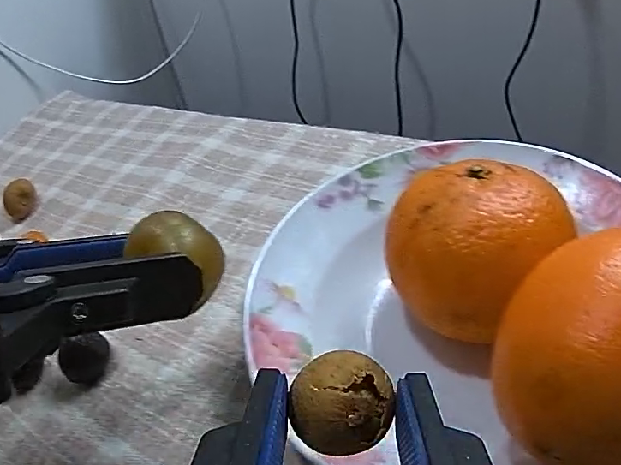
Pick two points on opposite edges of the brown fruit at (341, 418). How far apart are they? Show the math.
True size ≈ 2.5 cm
Opposite edges: (341, 349), (341, 456)
Size in the image = 456 - 349 = 107 px
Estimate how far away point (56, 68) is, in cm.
47.6
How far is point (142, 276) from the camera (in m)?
0.133
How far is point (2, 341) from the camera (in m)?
0.086
